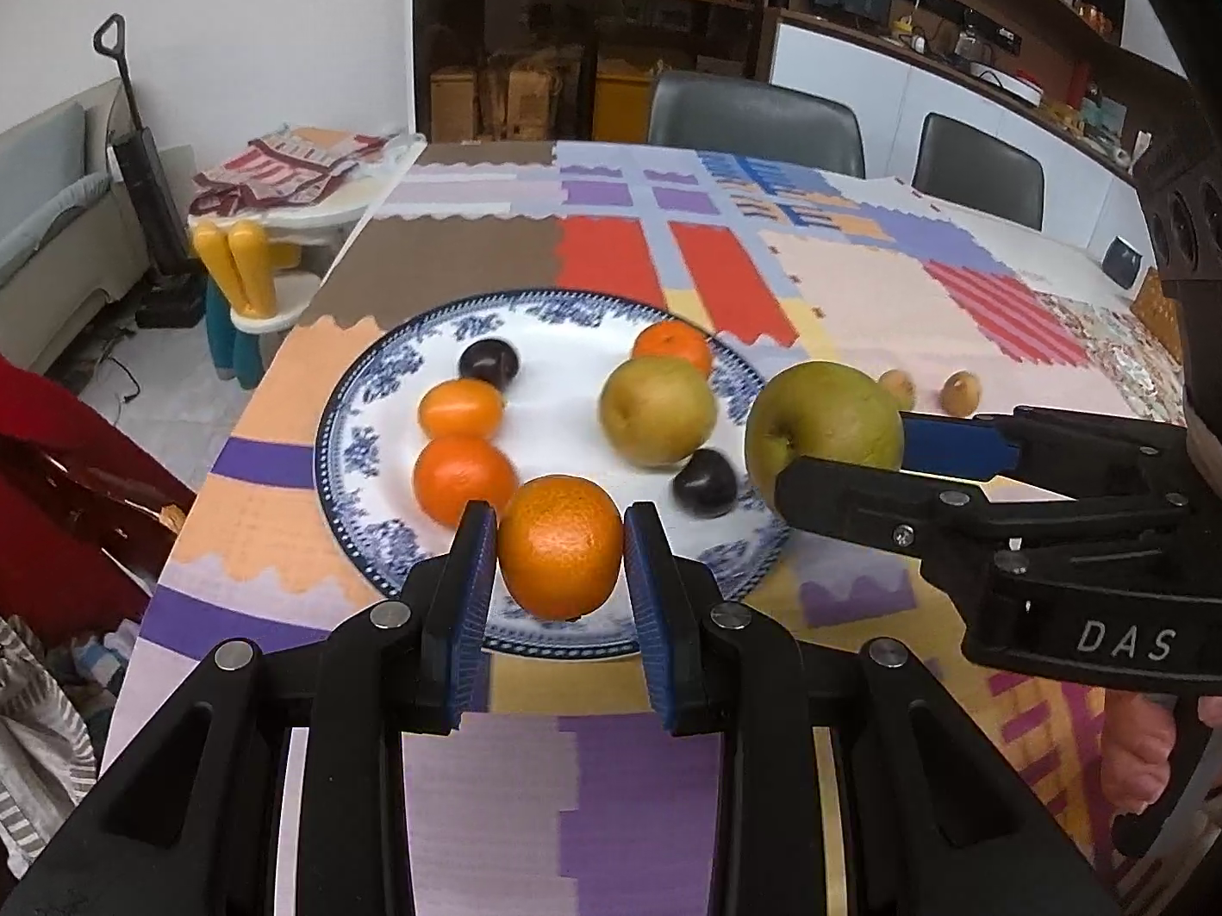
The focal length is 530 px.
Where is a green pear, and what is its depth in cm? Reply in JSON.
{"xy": [821, 408], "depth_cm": 12.8}
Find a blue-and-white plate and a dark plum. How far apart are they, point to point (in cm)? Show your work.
Blue-and-white plate: pixel (572, 339), depth ≈ 29.4 cm
Dark plum: pixel (706, 487), depth ≈ 19.9 cm
Offset across the image ≈ 8.2 cm
Depth offset = 29.4 - 19.9 = 9.5 cm
Straight-line distance = √(offset across the image² + depth offset²) = √(8.2² + 9.5²) = 12.5 cm
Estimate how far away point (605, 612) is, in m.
0.169
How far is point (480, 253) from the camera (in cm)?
38.1
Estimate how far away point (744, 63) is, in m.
1.120
